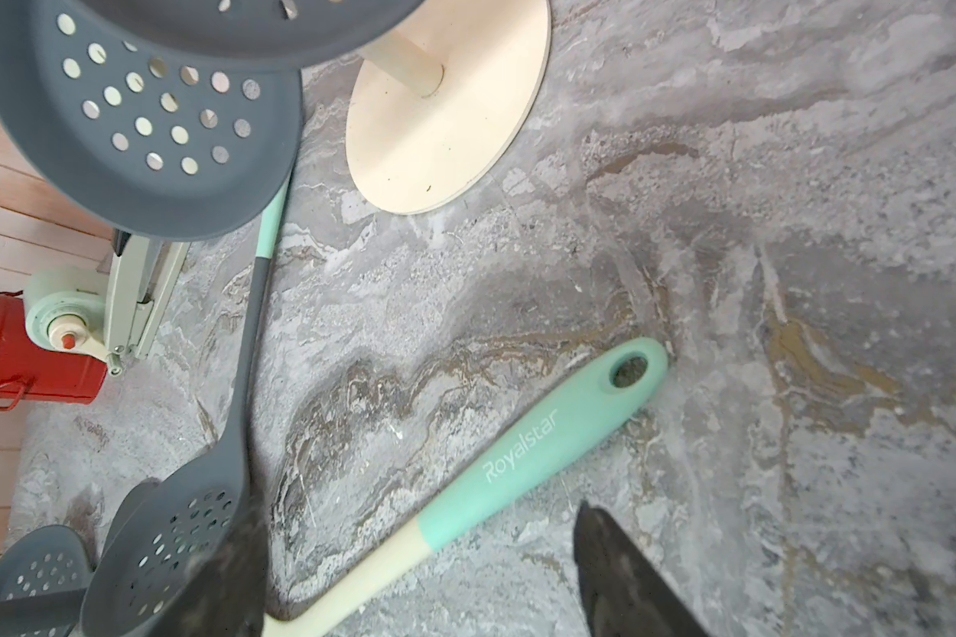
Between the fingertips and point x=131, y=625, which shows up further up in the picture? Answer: In the picture, the fingertips appear further up.
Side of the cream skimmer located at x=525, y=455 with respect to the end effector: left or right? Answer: Pretty sure it's right.
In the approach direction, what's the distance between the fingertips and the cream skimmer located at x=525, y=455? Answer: Something like 0.065 meters.
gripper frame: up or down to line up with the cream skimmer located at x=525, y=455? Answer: Go down.
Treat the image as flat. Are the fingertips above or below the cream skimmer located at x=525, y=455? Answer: In the image, the fingertips are below the cream skimmer located at x=525, y=455.
